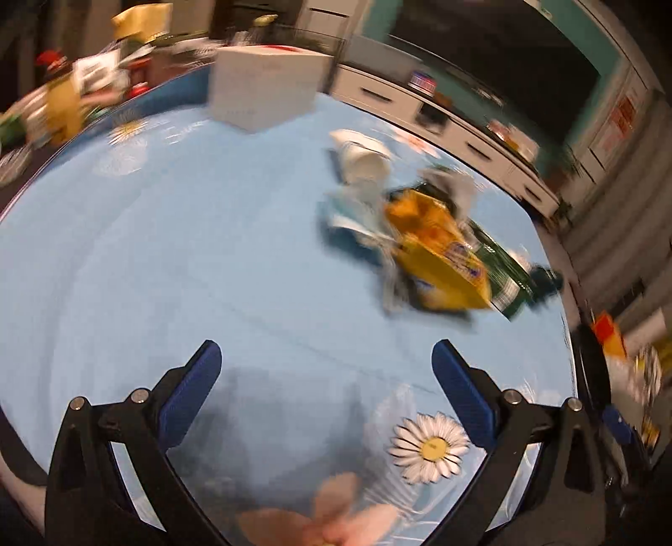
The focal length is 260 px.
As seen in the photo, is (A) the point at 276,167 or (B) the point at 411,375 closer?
(B) the point at 411,375

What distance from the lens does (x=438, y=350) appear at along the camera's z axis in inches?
4.02

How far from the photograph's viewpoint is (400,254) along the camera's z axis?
0.614 ft

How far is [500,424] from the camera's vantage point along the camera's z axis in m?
0.055

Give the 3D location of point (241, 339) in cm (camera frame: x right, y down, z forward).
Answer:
(-5.4, 4.4, 15.6)

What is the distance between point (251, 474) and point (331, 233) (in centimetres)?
20.0

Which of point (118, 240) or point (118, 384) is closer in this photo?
point (118, 384)

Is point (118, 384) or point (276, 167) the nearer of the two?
point (118, 384)

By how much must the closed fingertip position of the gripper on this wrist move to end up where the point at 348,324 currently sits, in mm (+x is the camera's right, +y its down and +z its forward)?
(17, 5, 54)

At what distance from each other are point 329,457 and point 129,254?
202 mm

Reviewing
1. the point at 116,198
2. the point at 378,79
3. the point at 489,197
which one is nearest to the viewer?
the point at 116,198

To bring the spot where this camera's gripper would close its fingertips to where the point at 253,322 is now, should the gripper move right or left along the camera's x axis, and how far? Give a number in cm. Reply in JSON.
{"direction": "left", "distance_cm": 4.7}

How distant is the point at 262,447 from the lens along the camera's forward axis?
4.73 inches

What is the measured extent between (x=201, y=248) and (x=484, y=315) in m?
0.276

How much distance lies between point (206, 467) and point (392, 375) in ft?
0.451

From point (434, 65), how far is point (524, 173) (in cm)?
104.6

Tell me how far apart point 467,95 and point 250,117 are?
1.956 m

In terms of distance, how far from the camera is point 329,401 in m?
0.148

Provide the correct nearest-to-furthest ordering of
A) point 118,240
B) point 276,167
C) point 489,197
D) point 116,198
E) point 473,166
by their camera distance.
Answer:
point 118,240 → point 116,198 → point 276,167 → point 489,197 → point 473,166

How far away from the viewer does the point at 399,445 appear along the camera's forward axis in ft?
0.459

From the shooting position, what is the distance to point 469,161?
5.067 feet

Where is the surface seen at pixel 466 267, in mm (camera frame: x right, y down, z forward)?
(108, -2, 177)

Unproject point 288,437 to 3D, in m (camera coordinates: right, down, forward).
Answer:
(-0.022, 0.098, 0.128)

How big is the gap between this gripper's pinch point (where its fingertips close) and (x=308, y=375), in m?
0.041

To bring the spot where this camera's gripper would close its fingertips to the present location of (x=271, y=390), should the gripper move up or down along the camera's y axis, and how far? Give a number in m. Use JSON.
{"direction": "down", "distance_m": 0.038}

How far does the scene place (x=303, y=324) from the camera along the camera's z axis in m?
0.175

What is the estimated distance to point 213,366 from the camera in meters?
0.098
